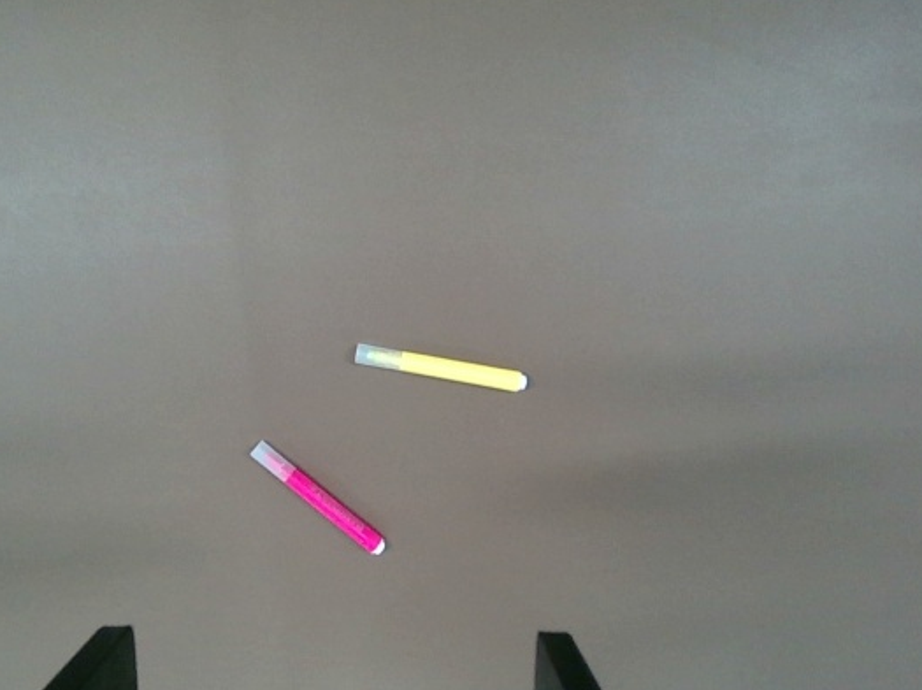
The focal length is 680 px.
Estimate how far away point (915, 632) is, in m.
0.56
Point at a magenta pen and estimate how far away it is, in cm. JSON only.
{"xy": [318, 499], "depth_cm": 54.7}
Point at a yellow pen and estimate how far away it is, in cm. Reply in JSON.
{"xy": [441, 369], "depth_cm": 52.3}
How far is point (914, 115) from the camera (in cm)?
47.7
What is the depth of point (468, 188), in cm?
49.8
